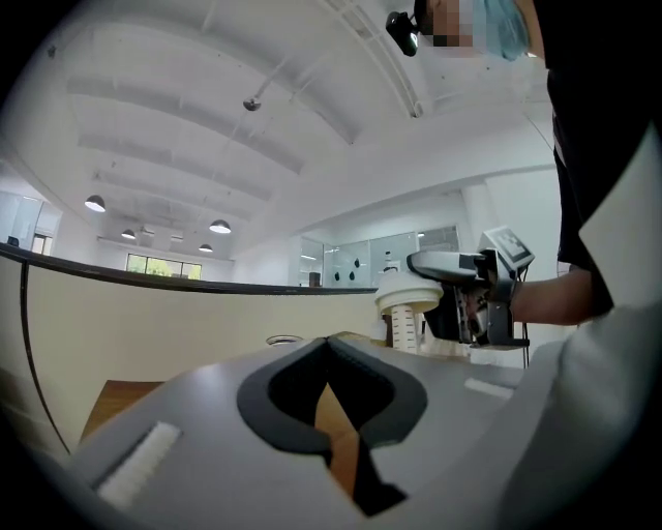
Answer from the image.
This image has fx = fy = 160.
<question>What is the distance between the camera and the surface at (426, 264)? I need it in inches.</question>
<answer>5.9</answer>
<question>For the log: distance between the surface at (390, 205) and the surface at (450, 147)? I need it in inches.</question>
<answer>46.2</answer>
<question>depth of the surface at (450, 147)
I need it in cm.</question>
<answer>145.2</answer>
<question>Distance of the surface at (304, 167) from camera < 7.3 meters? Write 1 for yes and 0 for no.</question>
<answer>1</answer>
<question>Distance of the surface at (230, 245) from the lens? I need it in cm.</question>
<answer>538.4</answer>
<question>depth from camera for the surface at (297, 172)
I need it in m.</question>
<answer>3.310</answer>
